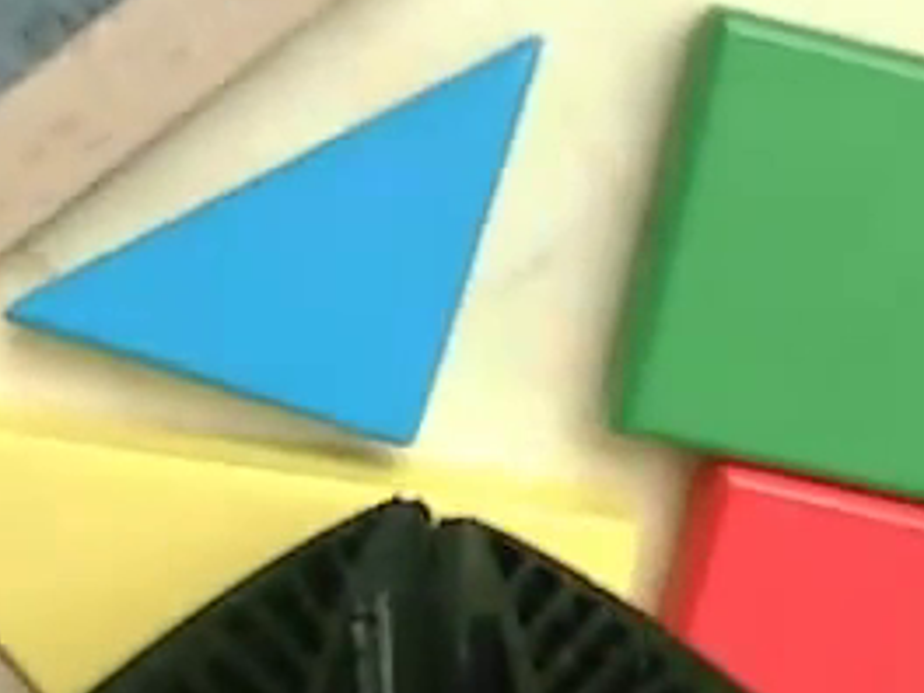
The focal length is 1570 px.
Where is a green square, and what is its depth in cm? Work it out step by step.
Location: (880, 225)
Edges: (821, 475), (921, 60)
Span in pixels = sqrt((921 - 821)^2 + (475 - 60)^2) = 427 px
Physical span ≈ 3.4 cm
Depth = focal length * physical span / span in pixels = 1570 * 3.4 / 427 = 12.5 cm
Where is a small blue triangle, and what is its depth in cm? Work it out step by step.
Location: (306, 288)
Edges: (271, 172), (408, 440)
Span in pixels = sqrt((408 - 271)^2 + (440 - 172)^2) = 301 px
Physical span ≈ 2.4 cm
Depth = focal length * physical span / span in pixels = 1570 * 2.4 / 301 = 12.5 cm
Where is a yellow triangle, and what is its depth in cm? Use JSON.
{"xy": [78, 533], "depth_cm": 12.7}
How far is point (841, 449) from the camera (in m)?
0.128
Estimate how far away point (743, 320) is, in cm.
12.5
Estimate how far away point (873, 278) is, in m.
0.125
